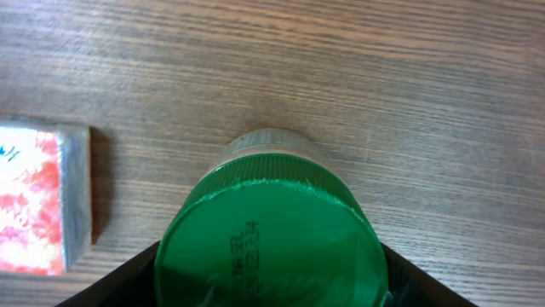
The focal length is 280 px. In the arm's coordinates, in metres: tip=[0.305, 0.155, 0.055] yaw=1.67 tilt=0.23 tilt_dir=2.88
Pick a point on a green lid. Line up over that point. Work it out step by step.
Green lid: pixel (269, 244)
Going straight down, the gripper lands at: (269, 254)
Error right in the image ≈ -0.001 m
Error up in the image ≈ 0.015 m
Image right, in the arm's axes = (cos(yaw), sin(yaw)) = (cos(1.67), sin(1.67)) = (-0.099, 0.995)
Image up, in the arm's axes = (-sin(yaw), cos(yaw)) = (-0.995, -0.099)
Move = error right * image right + error up * image up = -0.001 * (-0.099, 0.995) + 0.015 * (-0.995, -0.099) = (-0.015, -0.002) m
New position = tip + move = (0.305, 0.155) + (-0.015, -0.002) = (0.290, 0.153) m
Length of the move = sqrt((-0.015)^2 + (-0.002)^2) = 0.015 m
Lined up already (within 0.02 m)? 0.015 < 0.02, so yes
